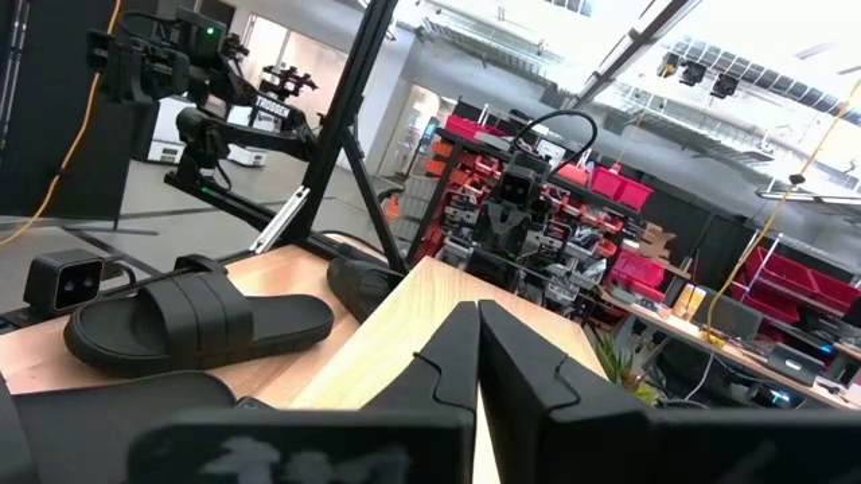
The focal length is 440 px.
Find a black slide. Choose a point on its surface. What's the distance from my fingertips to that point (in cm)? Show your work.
Where the fingertips would meet: at (475, 319), depth ≈ 10.9 cm
Black slide: at (190, 327), depth ≈ 37.4 cm
Forward = object depth − fingertip depth = 37.4 − 10.9 = 26.5 cm
Right of the fingertips ≈ -22.0 cm
Down from the fingertips ≈ 5.3 cm
Distance = √(forward² + right² + down²) = √(26.5² + (-22.0)² + 5.3²) = 34.8 cm
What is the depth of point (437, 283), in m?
0.429
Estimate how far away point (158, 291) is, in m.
0.389
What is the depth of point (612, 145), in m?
4.486
